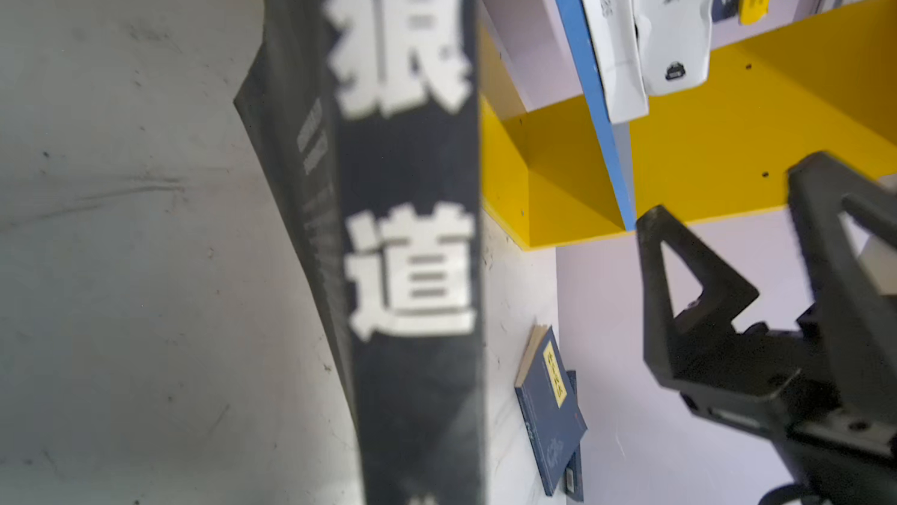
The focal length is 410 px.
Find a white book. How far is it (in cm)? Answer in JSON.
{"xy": [611, 22], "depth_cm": 23.1}
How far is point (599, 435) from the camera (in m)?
0.727
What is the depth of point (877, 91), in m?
0.399
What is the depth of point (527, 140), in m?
0.584
